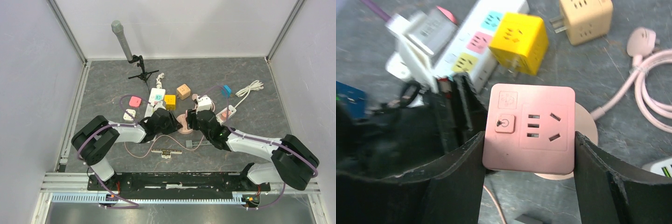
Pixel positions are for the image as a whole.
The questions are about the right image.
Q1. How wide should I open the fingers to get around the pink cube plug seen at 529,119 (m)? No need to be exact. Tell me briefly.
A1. 0.06 m

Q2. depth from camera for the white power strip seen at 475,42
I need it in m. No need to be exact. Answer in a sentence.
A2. It's 0.31 m away.

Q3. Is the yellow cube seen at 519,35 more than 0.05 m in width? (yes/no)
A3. yes

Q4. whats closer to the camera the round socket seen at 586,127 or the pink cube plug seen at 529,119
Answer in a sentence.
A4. The pink cube plug is the nearer one.

